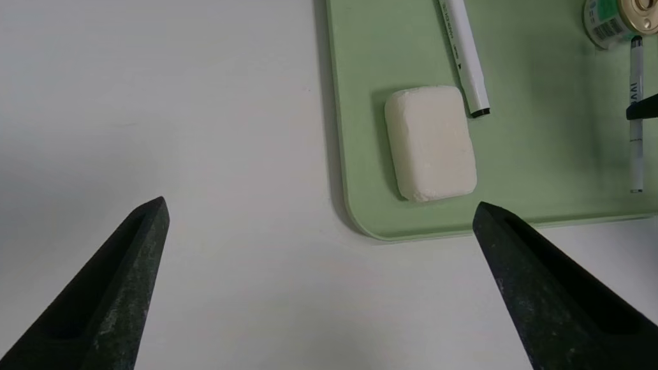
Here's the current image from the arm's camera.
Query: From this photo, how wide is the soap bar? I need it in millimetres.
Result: About 62 mm
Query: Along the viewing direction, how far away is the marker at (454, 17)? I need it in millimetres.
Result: About 337 mm
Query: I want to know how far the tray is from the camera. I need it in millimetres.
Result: About 374 mm
